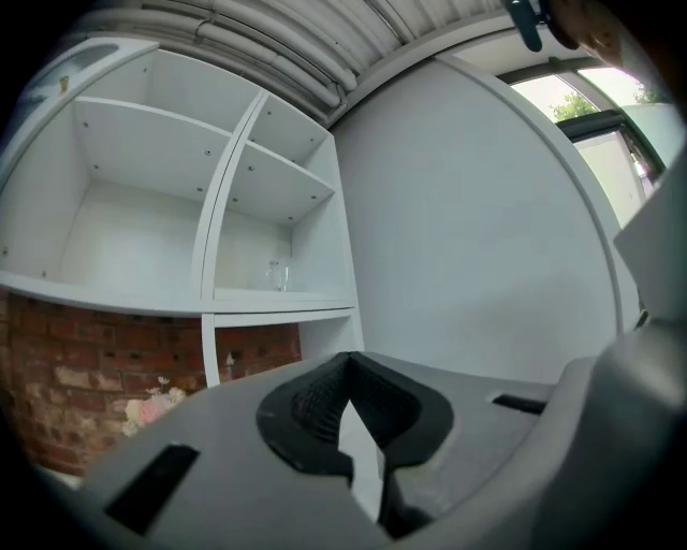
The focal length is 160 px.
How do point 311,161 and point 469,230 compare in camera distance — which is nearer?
point 469,230

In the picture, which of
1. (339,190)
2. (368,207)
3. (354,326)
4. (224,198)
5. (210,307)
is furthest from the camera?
(368,207)

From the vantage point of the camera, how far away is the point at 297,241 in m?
0.53

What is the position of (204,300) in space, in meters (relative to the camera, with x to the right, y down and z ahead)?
(-0.171, 0.033, 0.159)

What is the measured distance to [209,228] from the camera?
180 mm

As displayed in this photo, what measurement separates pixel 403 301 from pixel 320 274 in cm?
37.3

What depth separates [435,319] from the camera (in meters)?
0.54

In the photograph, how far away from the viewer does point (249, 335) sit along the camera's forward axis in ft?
1.44

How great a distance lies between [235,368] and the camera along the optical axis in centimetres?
38.0

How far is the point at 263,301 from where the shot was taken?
218 millimetres

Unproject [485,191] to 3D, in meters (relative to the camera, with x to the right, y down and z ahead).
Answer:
(0.507, -0.296, 0.439)

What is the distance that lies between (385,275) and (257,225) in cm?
53.6

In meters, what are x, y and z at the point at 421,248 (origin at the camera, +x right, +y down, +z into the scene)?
(0.299, -0.097, 0.599)

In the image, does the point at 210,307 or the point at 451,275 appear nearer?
the point at 210,307

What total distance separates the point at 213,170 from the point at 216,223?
22.4cm

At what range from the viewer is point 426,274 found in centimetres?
57.7

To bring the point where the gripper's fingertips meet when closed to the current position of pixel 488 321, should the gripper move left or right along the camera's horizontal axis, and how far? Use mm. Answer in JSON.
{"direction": "right", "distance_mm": 459}

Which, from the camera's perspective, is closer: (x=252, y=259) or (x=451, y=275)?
(x=252, y=259)

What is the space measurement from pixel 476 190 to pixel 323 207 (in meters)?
0.56

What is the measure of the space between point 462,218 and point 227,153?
69.8 centimetres

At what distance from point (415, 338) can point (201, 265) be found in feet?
2.18

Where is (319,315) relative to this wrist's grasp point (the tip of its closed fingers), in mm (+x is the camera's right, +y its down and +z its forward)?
(-55, 23, 178)

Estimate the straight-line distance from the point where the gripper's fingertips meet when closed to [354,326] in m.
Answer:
0.24

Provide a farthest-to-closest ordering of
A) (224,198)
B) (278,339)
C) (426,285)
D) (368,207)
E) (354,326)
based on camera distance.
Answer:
(368,207) > (426,285) > (278,339) > (354,326) > (224,198)

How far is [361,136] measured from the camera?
0.89 metres

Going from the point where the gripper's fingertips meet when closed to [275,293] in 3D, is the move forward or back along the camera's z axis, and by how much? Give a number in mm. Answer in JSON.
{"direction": "forward", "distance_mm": 126}

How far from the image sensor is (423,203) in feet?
1.98
